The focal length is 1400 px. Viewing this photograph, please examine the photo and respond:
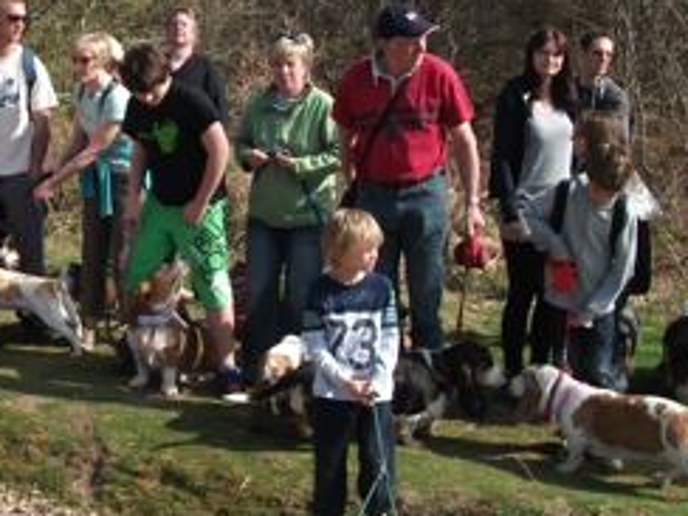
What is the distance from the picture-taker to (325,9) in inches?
959

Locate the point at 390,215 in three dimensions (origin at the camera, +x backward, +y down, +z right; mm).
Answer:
(-7676, -228, 245)

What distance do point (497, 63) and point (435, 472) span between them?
22.1m

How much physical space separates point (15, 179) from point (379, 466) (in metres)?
3.89

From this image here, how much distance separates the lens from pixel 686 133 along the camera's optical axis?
18094 mm

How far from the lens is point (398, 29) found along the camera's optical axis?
23.7 feet

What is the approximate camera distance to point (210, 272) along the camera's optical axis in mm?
8021

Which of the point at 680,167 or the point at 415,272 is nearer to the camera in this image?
the point at 415,272

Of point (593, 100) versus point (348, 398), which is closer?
point (348, 398)

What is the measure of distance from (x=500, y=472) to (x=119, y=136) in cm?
349

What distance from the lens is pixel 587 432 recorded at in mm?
7248

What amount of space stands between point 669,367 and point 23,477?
3.82m

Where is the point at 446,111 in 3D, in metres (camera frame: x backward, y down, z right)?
(-7.55, -0.77, 0.53)

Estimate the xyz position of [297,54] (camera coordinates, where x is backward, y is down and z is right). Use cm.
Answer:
(-780, -112, -26)

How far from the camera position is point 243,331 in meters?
8.59

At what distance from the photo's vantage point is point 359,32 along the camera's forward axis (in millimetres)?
23448

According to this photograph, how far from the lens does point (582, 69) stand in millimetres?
8622

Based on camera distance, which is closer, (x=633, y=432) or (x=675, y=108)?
(x=633, y=432)

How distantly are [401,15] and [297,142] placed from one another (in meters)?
1.02

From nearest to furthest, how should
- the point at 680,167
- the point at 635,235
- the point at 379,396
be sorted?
the point at 379,396, the point at 635,235, the point at 680,167

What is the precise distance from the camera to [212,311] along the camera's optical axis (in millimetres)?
8182

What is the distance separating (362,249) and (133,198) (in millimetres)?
2448

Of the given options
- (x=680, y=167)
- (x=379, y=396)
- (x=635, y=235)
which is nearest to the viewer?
(x=379, y=396)
